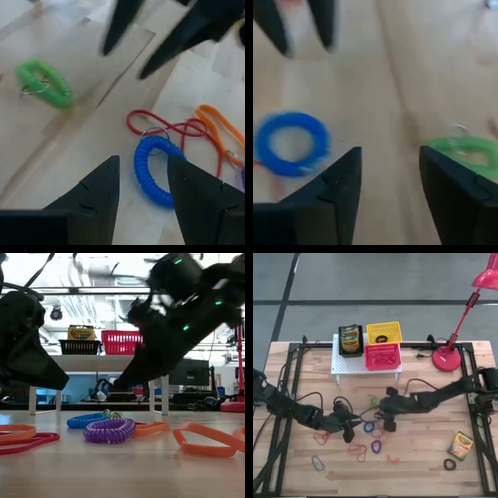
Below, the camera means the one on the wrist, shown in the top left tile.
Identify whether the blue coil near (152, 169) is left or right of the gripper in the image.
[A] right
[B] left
[A]
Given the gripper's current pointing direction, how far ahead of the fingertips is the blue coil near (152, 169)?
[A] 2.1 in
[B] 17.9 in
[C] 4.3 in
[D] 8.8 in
[A]
